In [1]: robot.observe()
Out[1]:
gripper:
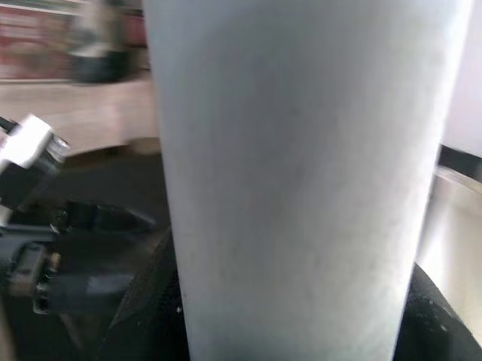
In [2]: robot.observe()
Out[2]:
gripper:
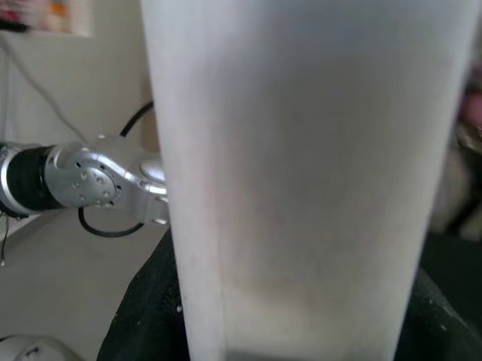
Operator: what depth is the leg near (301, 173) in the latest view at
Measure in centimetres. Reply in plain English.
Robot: It's about 4.6 cm away.
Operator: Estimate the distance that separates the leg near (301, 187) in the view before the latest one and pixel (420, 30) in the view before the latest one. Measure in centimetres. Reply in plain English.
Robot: About 2.7 cm apart.
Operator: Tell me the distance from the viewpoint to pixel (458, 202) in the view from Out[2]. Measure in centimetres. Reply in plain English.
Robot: Looks like 86.1 cm.
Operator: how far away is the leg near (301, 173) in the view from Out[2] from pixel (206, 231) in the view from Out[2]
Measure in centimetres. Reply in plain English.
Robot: 1.9 cm or so.
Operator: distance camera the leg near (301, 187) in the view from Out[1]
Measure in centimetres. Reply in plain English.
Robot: About 4.7 cm from the camera.
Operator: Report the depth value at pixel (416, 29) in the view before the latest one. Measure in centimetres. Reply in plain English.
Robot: Looks like 4.2 cm.
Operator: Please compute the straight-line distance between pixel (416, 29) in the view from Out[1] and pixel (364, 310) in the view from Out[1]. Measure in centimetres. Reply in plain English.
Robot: That's roughly 4.6 cm.
